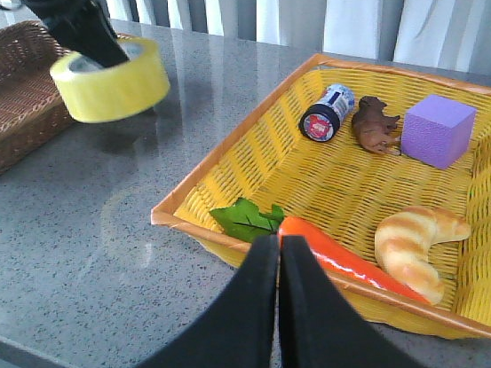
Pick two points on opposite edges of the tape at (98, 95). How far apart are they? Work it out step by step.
True size ≈ 11.7 cm
Edge pixels: (62, 97), (162, 64)
Size in pixels = √((162 - 62)² + (97 - 64)²) = 105 px
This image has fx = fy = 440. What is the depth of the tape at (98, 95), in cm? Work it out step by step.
Depth = focal length · true size / size in pixels = 440 · 11.7 / 105 = 49.0 cm
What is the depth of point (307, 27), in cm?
85.7
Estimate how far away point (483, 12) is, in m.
0.719
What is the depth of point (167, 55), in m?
0.802
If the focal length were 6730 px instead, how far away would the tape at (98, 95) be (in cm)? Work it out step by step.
Depth = focal length · true size / size in pixels = 6730 · 11.7 / 105 = 749.9 cm
